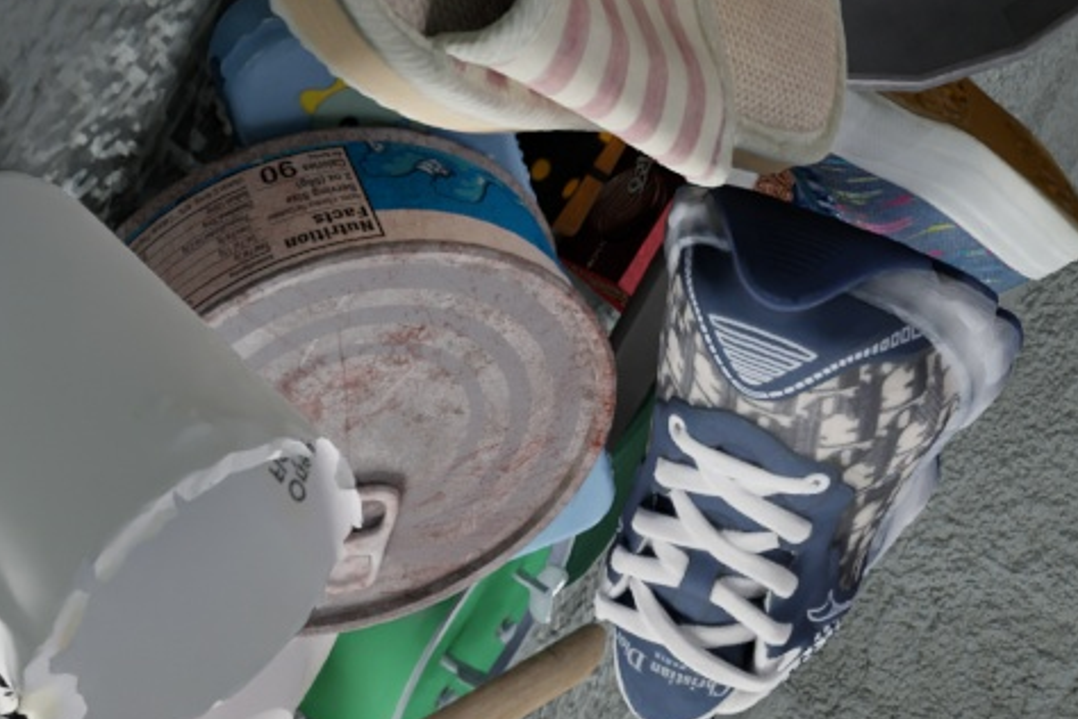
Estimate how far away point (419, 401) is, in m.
0.483
